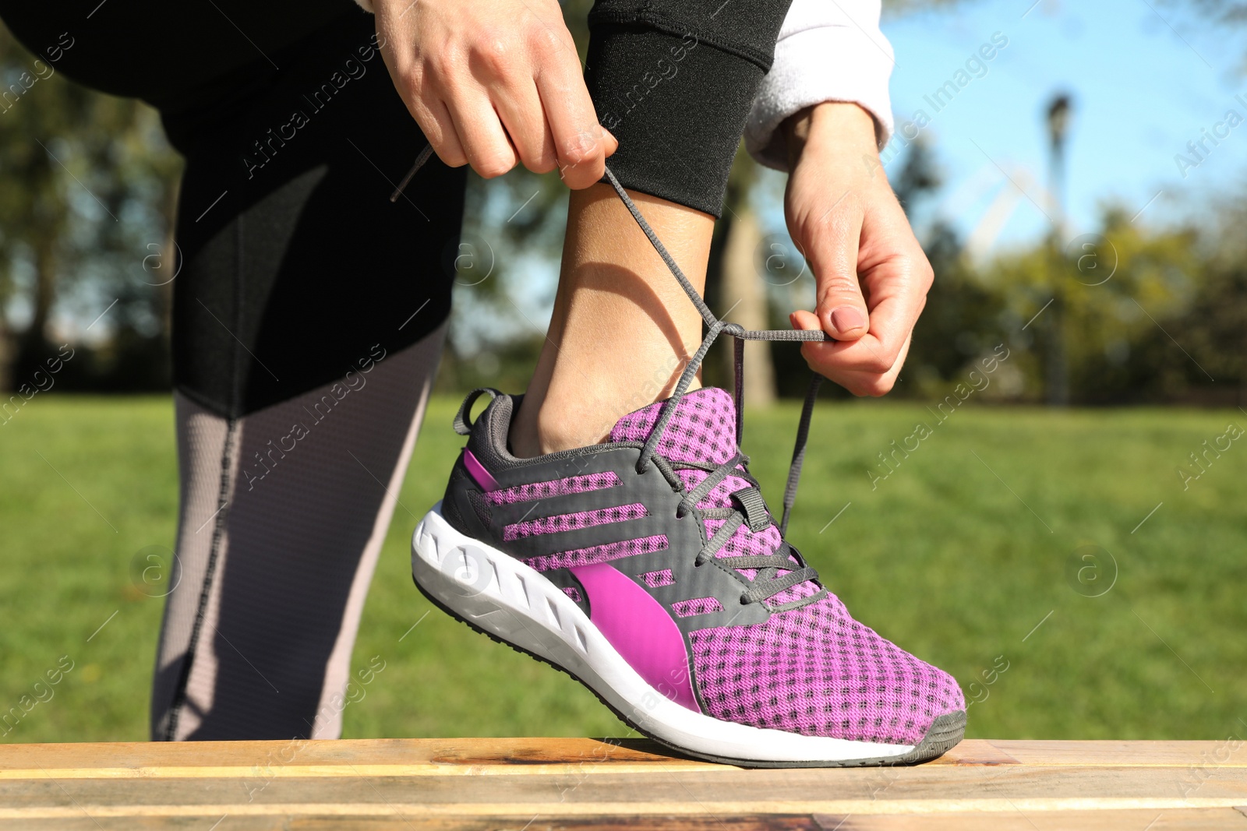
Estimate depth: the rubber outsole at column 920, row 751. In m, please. 0.537 m
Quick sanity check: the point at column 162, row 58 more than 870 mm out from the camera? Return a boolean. false
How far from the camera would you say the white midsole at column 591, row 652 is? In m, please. 0.572 m
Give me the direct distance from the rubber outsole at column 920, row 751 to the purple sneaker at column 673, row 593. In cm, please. 12.6 cm
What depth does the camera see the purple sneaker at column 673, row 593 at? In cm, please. 56.7 cm
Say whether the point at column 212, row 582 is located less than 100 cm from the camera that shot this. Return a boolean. true
